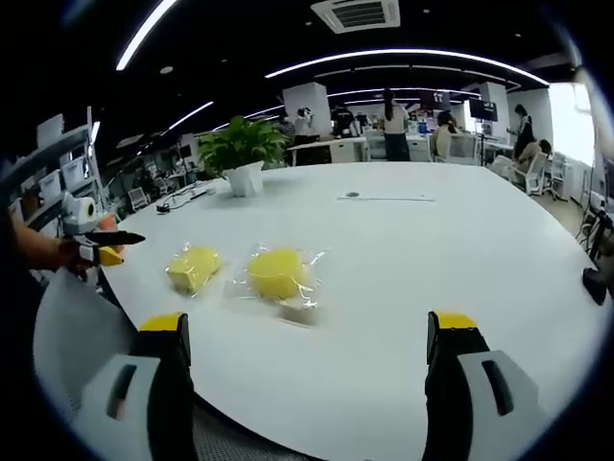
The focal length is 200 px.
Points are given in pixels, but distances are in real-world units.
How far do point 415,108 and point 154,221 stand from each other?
253.43 inches

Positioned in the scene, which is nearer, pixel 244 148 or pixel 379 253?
pixel 379 253

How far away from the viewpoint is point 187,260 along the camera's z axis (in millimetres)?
324

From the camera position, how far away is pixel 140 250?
51.5cm

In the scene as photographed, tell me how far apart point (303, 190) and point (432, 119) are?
3069 millimetres

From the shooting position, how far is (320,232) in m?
0.426

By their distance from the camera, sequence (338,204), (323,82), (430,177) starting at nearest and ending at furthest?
1. (338,204)
2. (430,177)
3. (323,82)

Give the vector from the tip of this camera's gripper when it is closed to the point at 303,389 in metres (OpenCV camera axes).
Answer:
(-0.016, 0.097, 0.017)

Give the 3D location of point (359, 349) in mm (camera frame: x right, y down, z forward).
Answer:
(53, 126, 178)

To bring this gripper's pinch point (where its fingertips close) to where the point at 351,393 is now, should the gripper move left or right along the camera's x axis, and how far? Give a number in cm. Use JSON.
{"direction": "right", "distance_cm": 2.8}

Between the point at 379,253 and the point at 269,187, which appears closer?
the point at 379,253

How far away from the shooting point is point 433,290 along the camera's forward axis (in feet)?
0.730

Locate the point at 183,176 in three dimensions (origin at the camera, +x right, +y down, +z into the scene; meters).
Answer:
(-3.585, -1.471, 4.899)

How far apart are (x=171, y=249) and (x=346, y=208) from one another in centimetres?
50.5

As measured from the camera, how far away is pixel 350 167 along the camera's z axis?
104.4cm

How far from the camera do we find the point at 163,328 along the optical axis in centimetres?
7.2

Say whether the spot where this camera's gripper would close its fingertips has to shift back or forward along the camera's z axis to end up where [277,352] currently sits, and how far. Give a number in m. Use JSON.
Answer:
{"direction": "forward", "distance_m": 0.061}

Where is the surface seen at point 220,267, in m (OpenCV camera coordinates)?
(-0.172, 0.078, 0.363)

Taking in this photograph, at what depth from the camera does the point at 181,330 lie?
7.8 cm

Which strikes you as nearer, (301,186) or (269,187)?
(301,186)

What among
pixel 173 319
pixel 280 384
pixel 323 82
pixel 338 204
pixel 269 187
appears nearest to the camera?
pixel 173 319

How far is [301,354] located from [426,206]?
45.5 cm

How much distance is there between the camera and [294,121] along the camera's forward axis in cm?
395.0

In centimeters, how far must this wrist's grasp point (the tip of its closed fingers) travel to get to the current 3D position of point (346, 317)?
11.2

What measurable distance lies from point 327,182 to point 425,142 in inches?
108.00

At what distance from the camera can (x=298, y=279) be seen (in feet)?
0.865

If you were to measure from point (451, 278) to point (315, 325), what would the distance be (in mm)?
202
